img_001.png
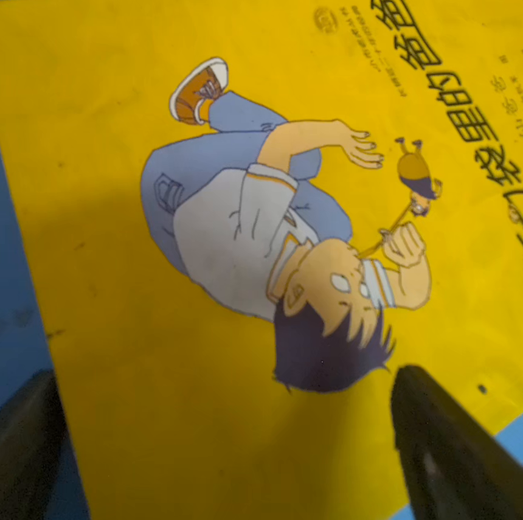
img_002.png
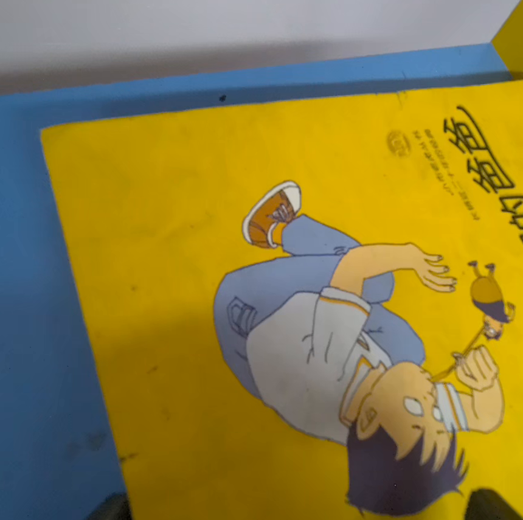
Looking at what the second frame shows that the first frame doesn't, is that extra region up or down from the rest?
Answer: up
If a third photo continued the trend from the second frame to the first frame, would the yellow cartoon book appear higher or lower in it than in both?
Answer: higher
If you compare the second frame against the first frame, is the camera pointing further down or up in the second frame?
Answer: up
